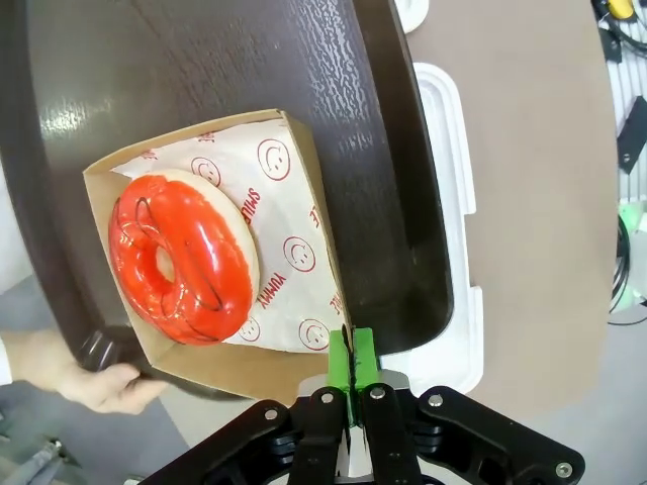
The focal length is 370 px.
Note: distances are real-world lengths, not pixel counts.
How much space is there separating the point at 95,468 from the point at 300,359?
131.57 inches

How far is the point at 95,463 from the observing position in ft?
7.282

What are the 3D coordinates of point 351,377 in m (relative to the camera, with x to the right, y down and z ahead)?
(0.011, 0.047, 0.126)

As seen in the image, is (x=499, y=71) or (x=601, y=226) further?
(x=601, y=226)

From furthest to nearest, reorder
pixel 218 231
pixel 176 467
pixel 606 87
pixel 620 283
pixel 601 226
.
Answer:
pixel 620 283 → pixel 601 226 → pixel 606 87 → pixel 218 231 → pixel 176 467

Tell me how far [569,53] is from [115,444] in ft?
9.707

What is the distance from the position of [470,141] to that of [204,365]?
14.61 inches

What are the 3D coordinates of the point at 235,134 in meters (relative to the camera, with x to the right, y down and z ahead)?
(-0.036, -0.047, 0.146)

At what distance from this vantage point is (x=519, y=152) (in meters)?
0.397

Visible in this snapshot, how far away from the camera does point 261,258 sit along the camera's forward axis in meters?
0.167

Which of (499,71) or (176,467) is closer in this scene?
(176,467)

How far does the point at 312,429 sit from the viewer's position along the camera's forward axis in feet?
0.304

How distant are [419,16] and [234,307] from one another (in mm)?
359

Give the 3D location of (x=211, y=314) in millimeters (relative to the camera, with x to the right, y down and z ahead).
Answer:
(-48, 30, 155)

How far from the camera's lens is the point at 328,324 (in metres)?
0.174

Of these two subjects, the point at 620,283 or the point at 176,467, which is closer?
the point at 176,467

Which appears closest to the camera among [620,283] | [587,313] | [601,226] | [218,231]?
[218,231]

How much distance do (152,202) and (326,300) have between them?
0.090m

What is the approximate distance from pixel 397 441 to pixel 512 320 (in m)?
0.472

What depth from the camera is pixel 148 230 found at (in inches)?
5.99

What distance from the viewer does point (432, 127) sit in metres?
0.394

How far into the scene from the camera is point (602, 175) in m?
0.392

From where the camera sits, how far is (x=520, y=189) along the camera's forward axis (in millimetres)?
413
